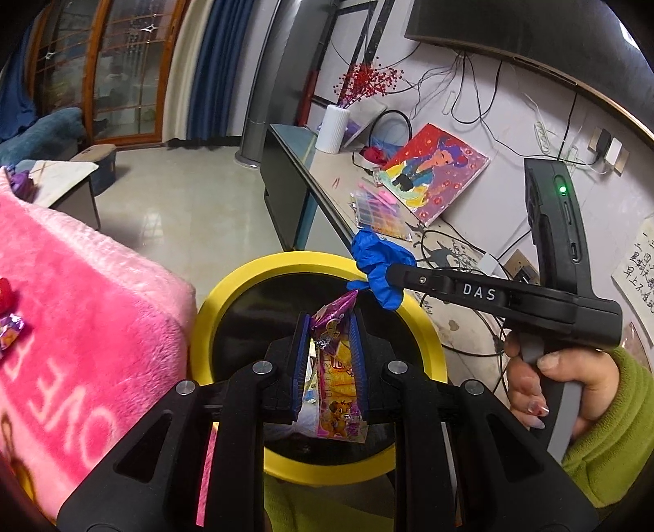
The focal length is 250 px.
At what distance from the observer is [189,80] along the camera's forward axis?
124.1 centimetres

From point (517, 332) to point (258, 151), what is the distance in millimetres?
1818

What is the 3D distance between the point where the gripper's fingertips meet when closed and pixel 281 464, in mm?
124

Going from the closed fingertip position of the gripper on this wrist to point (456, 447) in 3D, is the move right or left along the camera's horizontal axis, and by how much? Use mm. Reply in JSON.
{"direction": "right", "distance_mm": 40}

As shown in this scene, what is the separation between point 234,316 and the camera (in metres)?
0.263

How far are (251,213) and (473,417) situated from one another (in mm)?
1325

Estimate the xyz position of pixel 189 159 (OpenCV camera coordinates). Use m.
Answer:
(-1.006, -0.739, 1.542)

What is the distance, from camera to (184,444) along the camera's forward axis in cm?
4.3

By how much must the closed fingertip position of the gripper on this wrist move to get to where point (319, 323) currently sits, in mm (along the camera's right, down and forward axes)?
(-3, -6, -17)

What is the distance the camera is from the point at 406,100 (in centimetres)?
82.8

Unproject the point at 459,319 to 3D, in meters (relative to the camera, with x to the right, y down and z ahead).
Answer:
(0.260, 0.115, 0.437)

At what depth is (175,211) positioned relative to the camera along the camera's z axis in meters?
1.103

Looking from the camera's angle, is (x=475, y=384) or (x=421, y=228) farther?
(x=421, y=228)

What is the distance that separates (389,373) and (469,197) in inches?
30.65

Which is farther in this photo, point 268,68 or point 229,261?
point 268,68

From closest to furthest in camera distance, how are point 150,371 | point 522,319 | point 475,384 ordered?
point 475,384 → point 522,319 → point 150,371

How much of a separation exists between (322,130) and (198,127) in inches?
49.46

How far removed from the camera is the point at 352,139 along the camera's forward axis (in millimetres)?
1011

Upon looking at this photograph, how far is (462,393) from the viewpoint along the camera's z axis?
0.062m

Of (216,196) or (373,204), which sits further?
(216,196)

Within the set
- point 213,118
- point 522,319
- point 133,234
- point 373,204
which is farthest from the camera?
point 213,118

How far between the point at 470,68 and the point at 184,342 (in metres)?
0.994

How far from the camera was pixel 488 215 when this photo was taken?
631 mm

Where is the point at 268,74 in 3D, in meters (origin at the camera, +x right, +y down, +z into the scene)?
(-0.381, -1.216, 1.283)

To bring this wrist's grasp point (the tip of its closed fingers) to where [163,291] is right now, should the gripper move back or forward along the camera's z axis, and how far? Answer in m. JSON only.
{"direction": "forward", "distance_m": 0.040}

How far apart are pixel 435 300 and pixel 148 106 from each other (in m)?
2.448

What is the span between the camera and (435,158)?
712 millimetres
